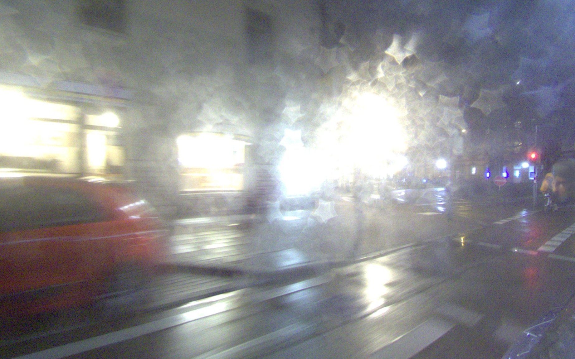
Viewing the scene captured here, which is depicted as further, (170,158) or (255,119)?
(255,119)

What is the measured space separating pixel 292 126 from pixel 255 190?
289 cm

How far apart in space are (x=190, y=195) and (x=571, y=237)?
10350mm

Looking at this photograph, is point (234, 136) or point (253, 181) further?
point (253, 181)

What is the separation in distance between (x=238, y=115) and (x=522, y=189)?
20.6 metres

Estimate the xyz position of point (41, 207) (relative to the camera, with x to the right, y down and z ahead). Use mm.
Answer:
(-2496, 269, 3115)

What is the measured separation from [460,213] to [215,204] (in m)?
9.35

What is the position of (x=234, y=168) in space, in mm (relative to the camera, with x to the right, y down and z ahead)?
(-1936, -400, 11297)

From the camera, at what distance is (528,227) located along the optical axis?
29.9 ft

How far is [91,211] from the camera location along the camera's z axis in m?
3.31

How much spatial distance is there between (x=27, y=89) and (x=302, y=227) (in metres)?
7.65

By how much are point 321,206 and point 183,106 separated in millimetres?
6477

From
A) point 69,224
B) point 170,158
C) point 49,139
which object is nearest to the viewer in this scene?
point 69,224

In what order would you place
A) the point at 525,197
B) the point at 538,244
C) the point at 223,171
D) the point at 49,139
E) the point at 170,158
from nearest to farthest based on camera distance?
the point at 538,244, the point at 170,158, the point at 223,171, the point at 49,139, the point at 525,197

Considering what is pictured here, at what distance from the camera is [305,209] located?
1152 cm

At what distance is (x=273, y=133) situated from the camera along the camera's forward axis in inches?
462

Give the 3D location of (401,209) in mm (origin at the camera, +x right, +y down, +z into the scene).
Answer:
(4701, 1208, 12821)

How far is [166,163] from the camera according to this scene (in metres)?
9.54

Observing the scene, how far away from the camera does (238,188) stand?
11402 mm

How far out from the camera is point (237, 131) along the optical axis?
9722 mm

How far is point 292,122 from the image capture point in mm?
12212

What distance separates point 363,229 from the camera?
8.09m

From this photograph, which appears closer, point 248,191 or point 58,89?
point 58,89
